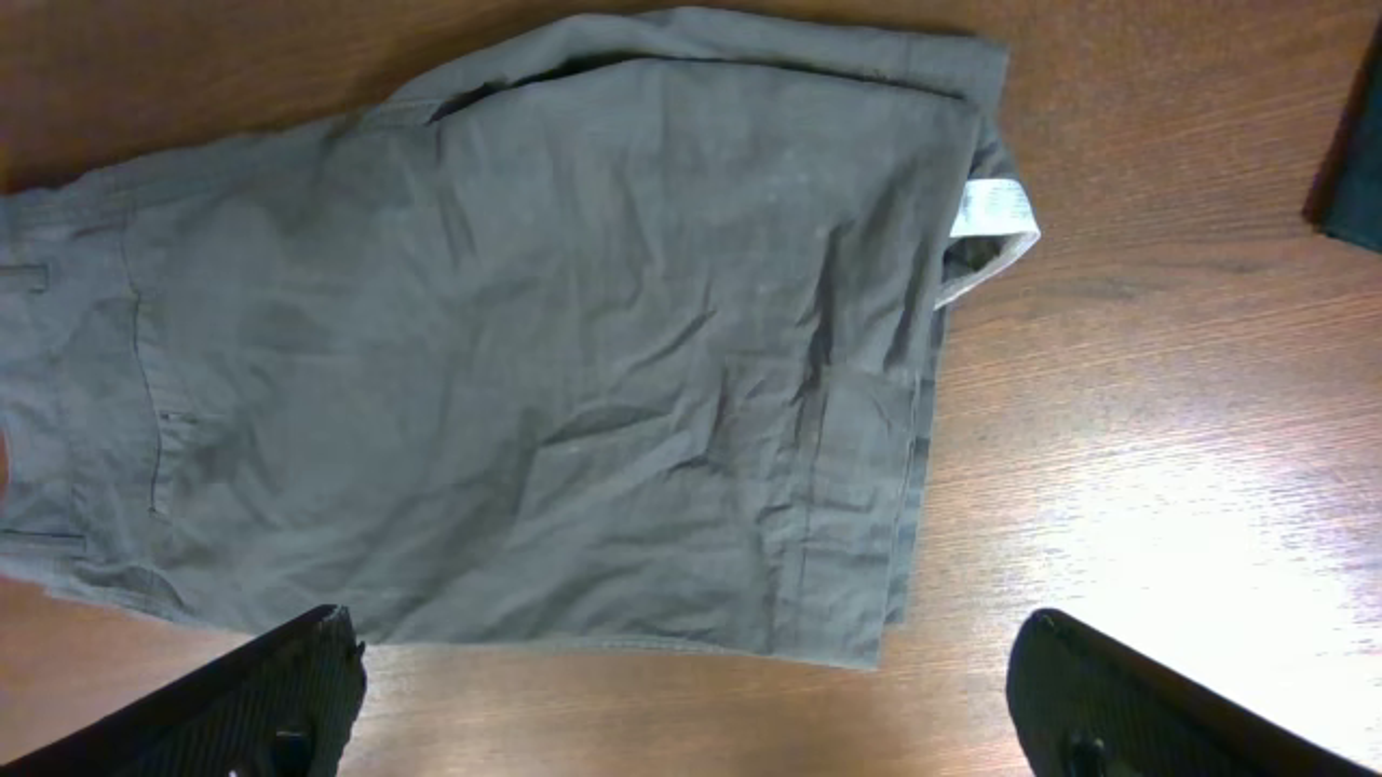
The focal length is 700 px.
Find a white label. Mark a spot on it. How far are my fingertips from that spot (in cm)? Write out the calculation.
Where the fingertips would meet: at (683, 643), depth: about 9.5 cm
White label: at (996, 208), depth: about 31.4 cm
Ahead = object depth - fingertip depth = 31.4 - 9.5 = 21.9 cm
Right of the fingertips: about 14.1 cm
Down from the fingertips: about -11.5 cm
Total distance = sqrt(ahead^2 + right^2 + down^2) = sqrt(21.9^2 + 14.1^2 + (-11.5)^2) = 28.5 cm
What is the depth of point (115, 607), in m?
0.437
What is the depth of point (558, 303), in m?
0.364
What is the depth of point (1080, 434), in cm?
33.8
